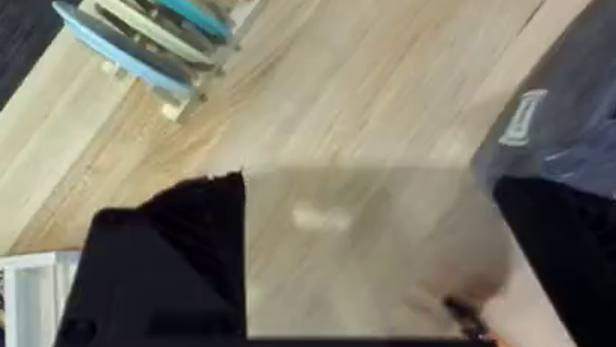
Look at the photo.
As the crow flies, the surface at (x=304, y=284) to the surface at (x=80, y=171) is 20.5 centimetres.
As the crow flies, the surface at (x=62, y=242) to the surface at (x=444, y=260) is 29.9 centimetres.
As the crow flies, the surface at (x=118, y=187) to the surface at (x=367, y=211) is 20.0 centimetres.
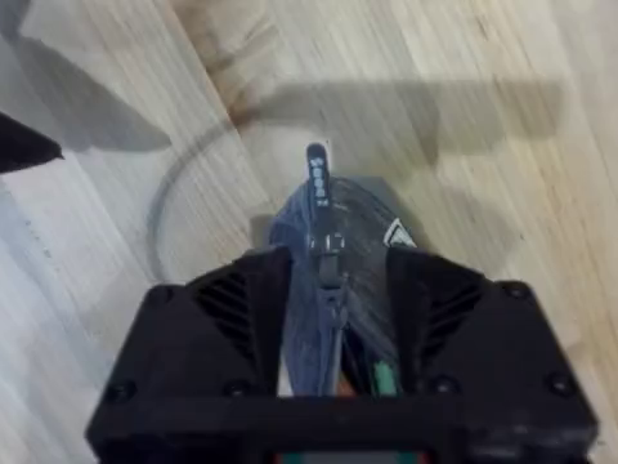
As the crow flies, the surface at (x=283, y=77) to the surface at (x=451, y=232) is 13.1 centimetres.
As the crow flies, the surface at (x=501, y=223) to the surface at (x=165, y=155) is 20.0 centimetres.
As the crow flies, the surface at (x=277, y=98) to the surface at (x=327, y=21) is 4.9 centimetres.
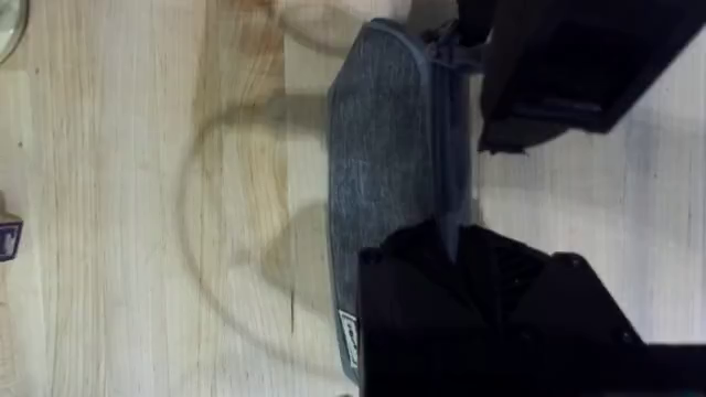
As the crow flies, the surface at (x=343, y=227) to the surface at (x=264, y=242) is 7.6 centimetres.
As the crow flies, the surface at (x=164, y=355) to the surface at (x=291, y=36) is 24.4 centimetres.
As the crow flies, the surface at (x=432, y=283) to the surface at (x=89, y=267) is 27.2 centimetres.
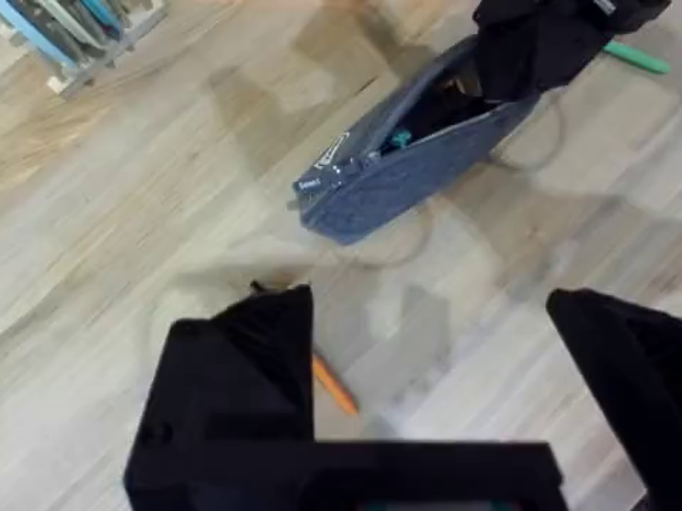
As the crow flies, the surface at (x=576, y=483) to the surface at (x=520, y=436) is 6.5 centimetres.
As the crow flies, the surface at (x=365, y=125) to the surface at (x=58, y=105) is 27.9 centimetres.
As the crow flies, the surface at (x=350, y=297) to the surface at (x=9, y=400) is 30.4 centimetres.
